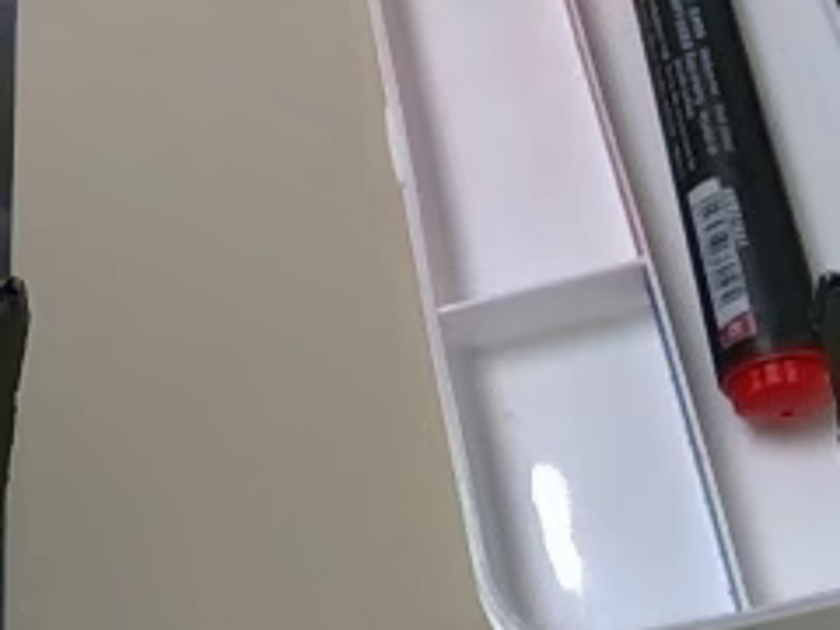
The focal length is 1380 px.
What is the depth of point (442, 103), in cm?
27.2
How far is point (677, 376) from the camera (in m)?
0.221
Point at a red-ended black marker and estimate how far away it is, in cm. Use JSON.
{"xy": [750, 274], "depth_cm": 22.1}
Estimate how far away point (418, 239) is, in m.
0.252
